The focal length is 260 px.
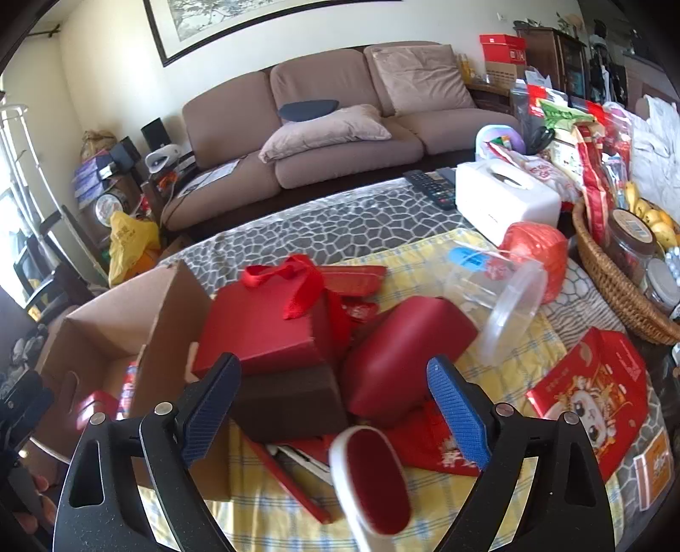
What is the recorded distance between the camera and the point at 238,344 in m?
0.211

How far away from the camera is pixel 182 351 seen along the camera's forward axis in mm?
228

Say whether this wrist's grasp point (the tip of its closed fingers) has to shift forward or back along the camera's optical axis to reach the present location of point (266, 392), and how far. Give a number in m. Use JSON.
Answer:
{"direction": "forward", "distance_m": 0.060}

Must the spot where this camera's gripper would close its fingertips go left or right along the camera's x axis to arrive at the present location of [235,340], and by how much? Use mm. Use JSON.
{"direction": "left", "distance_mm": 88}

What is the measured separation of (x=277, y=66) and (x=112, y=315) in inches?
63.62

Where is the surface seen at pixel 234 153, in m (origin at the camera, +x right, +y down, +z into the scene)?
(-0.607, -0.786, 1.375)

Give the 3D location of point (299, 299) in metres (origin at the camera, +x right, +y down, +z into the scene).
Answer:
(-0.027, 0.014, 0.207)

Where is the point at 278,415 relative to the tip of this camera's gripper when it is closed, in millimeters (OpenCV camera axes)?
(-48, 75, 67)

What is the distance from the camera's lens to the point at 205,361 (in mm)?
208

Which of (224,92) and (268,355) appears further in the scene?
(224,92)

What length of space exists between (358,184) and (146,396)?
1.060 meters

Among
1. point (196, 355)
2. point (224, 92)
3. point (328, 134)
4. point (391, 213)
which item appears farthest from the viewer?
point (224, 92)

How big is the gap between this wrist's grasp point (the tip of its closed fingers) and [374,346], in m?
0.094

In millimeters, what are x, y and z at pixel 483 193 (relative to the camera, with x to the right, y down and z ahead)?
(235, -139, 347)

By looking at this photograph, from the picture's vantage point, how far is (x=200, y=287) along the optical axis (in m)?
0.303

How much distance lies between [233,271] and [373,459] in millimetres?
433

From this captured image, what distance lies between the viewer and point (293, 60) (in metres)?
1.158

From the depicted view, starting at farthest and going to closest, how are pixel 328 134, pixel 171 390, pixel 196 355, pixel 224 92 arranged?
pixel 224 92 > pixel 328 134 > pixel 196 355 > pixel 171 390

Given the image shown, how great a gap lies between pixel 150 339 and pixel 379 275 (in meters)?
0.298

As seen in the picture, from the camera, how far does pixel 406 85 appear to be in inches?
46.18

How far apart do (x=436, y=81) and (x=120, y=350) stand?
1836mm

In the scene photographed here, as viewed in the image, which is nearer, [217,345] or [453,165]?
[217,345]

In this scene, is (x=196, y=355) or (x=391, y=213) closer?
(x=196, y=355)

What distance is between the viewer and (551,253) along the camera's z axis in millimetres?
218

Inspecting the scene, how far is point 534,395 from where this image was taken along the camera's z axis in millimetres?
171

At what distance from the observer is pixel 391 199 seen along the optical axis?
1.795ft

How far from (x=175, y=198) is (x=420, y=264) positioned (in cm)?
121.4
